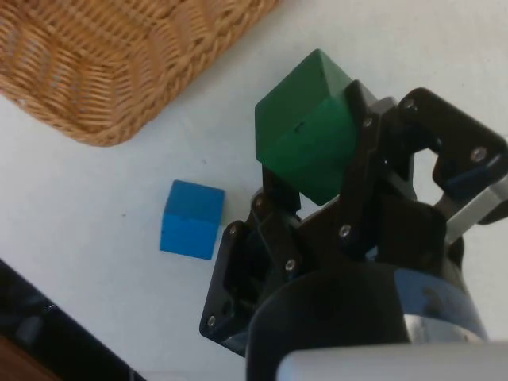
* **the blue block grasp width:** 4.9 centimetres.
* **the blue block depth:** 42.1 centimetres.
